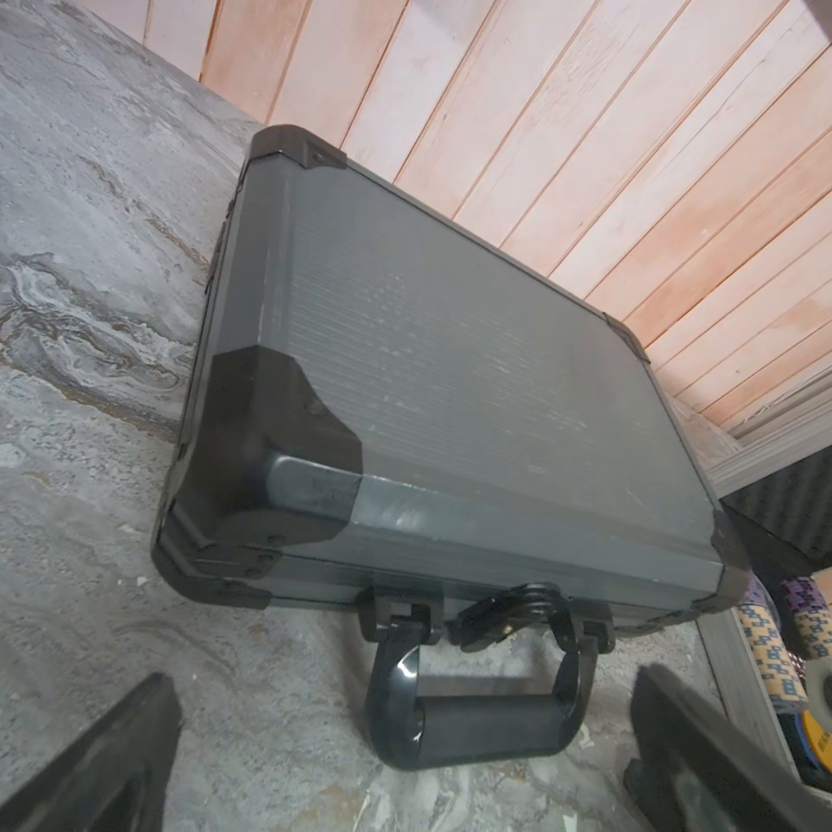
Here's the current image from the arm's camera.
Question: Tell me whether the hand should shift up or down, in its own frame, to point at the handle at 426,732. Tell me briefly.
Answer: Go down.

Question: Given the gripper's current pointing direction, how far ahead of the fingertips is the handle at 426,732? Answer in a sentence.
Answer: For the fingertips to be even with the handle at 426,732, the arm must advance 0.055 m.

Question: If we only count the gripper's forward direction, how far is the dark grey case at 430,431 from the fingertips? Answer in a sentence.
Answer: The fingertips would come level with the dark grey case at 430,431 after a forward move of 0.094 m.

